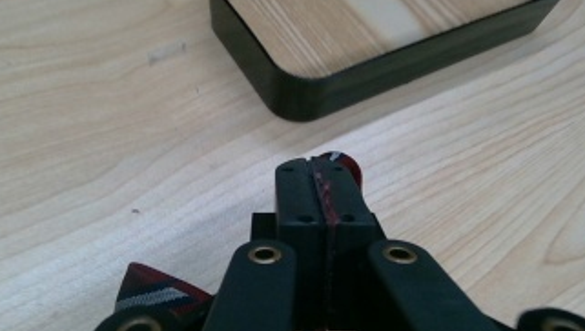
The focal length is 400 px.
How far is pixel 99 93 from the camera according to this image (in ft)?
0.615

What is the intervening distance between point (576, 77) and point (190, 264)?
242mm

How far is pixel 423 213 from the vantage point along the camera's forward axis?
0.582 ft

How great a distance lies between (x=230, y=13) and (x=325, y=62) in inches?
2.11

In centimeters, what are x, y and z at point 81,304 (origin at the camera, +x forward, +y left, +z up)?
(13.7, 7.6, -5.0)

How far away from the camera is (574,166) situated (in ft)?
0.669

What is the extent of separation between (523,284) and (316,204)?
124mm

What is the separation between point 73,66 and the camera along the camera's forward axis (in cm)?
19.4

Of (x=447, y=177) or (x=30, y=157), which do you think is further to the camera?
(x=447, y=177)

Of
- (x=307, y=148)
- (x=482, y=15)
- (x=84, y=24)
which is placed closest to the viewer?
(x=307, y=148)

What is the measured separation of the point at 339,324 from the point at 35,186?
0.140 meters

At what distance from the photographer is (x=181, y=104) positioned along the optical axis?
191 mm

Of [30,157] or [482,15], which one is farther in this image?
[482,15]

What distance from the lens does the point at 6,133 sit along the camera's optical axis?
16.9cm

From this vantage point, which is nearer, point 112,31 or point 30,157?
point 30,157

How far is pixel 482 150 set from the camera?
201 mm

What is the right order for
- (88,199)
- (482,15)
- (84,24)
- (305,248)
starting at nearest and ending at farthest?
(305,248), (88,199), (84,24), (482,15)

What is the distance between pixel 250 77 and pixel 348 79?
0.051m

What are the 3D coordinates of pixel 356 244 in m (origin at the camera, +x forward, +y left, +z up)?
(0.082, -0.013, -0.016)

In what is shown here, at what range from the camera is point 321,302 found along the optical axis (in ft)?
0.279

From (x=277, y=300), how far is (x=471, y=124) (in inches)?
7.14

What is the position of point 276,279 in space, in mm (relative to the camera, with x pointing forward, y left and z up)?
(65, 3, -19)

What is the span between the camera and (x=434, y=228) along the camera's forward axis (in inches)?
6.86
